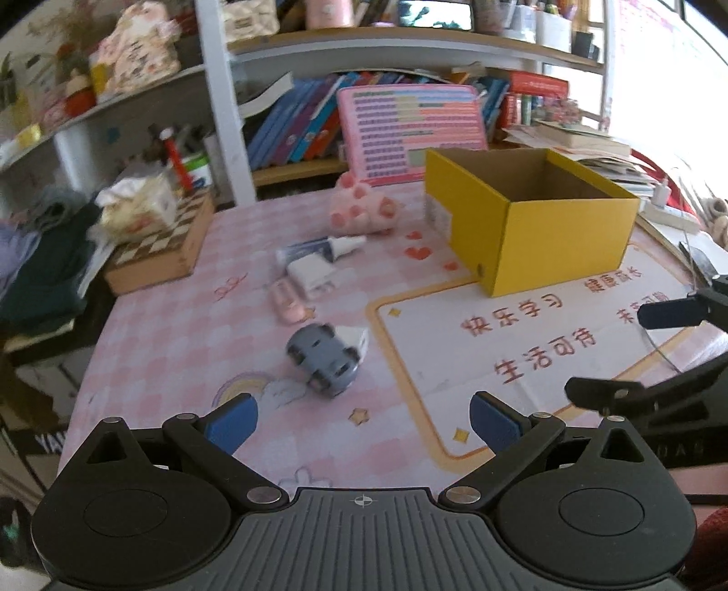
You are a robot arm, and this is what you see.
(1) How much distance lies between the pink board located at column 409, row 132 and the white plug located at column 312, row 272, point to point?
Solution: ~427 mm
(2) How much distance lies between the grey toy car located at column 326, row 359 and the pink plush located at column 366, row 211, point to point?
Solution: ~256 mm
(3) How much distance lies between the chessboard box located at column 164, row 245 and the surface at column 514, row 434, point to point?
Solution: ~497 mm
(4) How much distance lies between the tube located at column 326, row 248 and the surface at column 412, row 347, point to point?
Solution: ~178 mm
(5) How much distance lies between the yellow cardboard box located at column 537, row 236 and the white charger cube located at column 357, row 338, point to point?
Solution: ~217 mm
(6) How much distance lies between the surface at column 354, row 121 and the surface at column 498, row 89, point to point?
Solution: ~398 mm
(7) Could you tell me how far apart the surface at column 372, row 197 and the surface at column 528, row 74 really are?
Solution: ~663 mm
